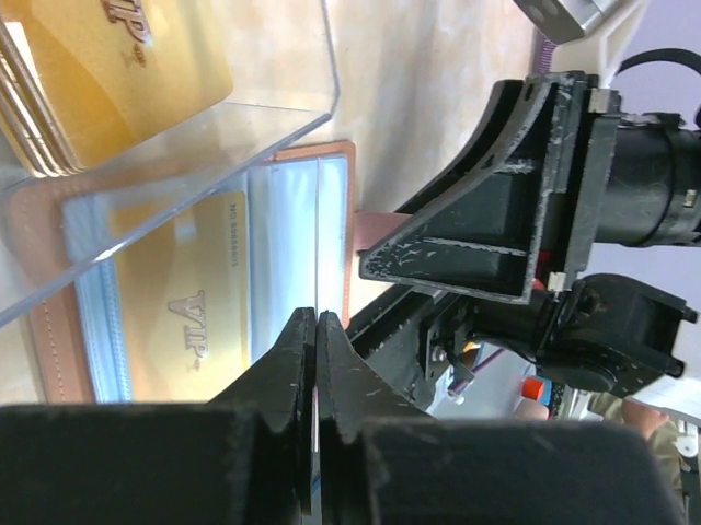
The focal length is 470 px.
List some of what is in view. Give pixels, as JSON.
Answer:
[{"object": "clear box", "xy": [204, 142]}]

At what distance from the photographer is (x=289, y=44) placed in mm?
190

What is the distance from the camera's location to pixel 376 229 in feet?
0.882

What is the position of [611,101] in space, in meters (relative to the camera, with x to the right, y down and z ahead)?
(0.103, -0.064, 0.195)

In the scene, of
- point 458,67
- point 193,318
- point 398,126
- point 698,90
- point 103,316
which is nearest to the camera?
point 103,316

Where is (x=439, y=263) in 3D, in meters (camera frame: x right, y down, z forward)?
(0.043, 0.000, 0.236)

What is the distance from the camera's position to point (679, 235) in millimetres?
231

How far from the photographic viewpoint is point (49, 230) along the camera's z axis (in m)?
0.126

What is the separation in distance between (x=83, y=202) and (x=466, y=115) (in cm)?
28.2

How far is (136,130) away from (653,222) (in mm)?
223

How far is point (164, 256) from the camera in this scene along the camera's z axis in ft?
0.531

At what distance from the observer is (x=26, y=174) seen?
0.122 meters

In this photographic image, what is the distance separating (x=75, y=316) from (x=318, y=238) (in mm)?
119

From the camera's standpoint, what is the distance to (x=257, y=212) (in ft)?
0.635

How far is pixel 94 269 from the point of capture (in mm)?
141

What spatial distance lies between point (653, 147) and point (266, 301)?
0.187m

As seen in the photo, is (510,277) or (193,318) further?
(510,277)

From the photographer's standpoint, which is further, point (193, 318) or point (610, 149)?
point (610, 149)
